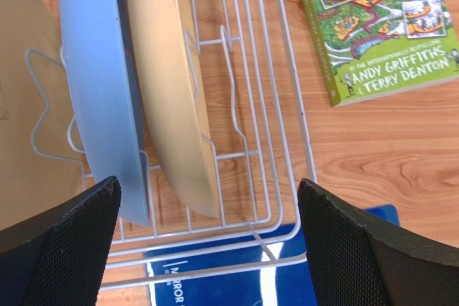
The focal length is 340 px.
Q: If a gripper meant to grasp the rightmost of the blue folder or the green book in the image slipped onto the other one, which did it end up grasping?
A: The blue folder
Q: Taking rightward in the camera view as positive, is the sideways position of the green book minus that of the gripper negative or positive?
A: Positive
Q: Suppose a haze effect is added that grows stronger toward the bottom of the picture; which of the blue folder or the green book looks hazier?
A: The blue folder
